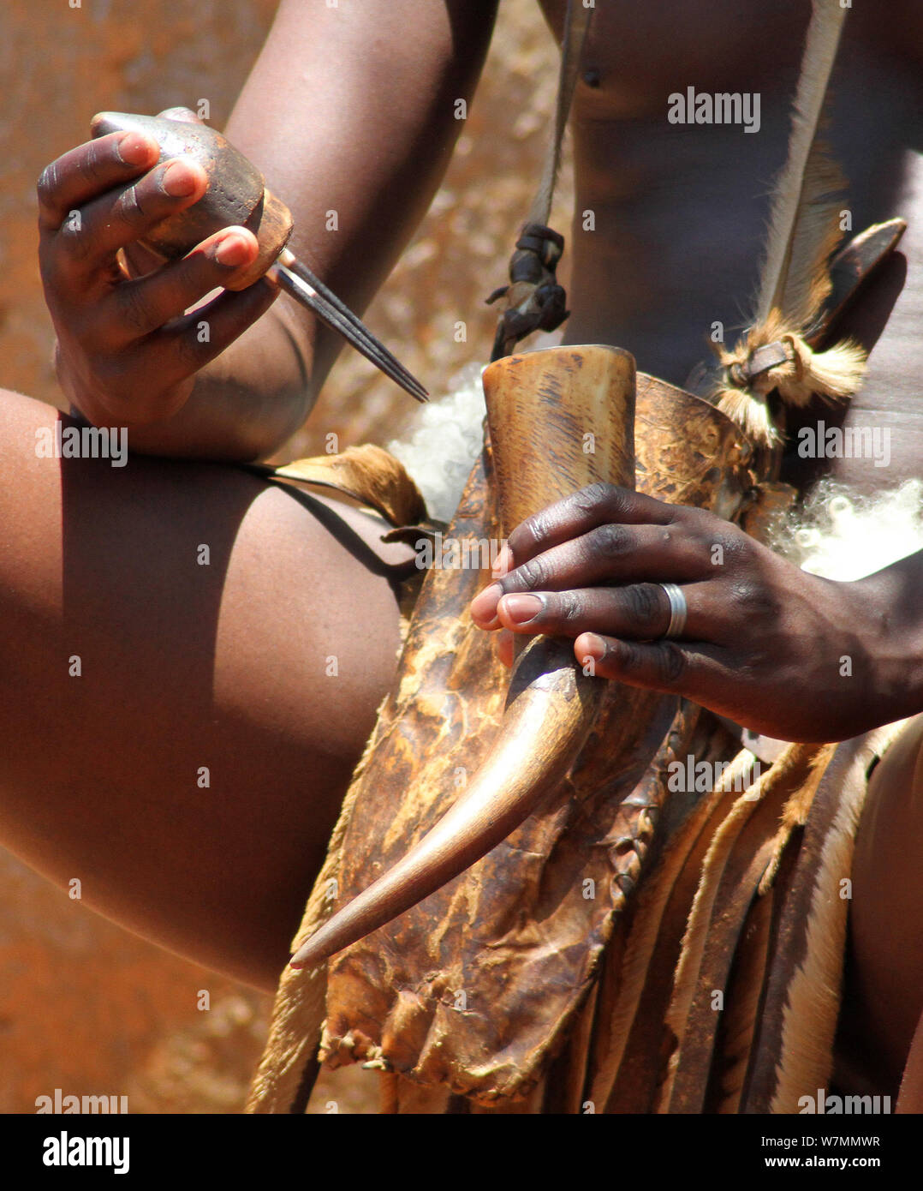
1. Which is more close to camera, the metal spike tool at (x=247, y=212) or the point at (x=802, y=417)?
The metal spike tool at (x=247, y=212) is closest.
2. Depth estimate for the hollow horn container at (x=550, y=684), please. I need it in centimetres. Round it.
About 59 centimetres from the camera.
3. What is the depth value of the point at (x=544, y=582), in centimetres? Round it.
The point at (x=544, y=582) sits about 59 centimetres away.
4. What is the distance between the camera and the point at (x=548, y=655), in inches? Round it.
The point at (x=548, y=655) sits about 23 inches away.
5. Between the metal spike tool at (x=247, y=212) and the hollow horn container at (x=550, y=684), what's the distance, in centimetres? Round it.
Estimated: 22 centimetres.
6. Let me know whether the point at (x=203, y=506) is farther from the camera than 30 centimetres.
yes
